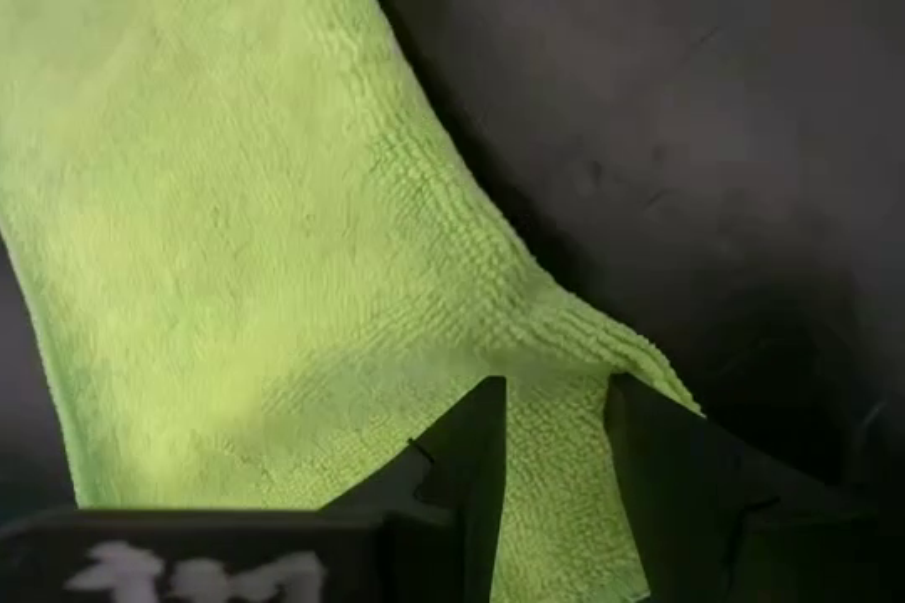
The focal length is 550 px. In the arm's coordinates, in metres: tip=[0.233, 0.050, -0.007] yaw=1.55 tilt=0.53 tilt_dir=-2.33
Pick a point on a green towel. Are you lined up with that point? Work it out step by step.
Green towel: at (285, 282)
Going straight down, the gripper lands at: (559, 396)
Error right in the image ≈ -0.072 m
Error up in the image ≈ 0.024 m
Image right, in the arm's axes = (cos(yaw), sin(yaw)) = (cos(1.55), sin(1.55)) = (0.021, 1.000)
Image up, in the arm's axes = (-sin(yaw), cos(yaw)) = (-1.000, 0.021)
Move = error right * image right + error up * image up = -0.072 * (0.021, 1.000) + 0.024 * (-1.000, 0.021) = (-0.026, -0.071) m
New position = tip + move = (0.233, 0.050) + (-0.026, -0.071) = (0.207, -0.021) m
Distance to move = sqrt((-0.026)^2 + (-0.071)^2) = 0.076 m
Lined up (within 0.02 m)? 0.076 >= 0.02, so no
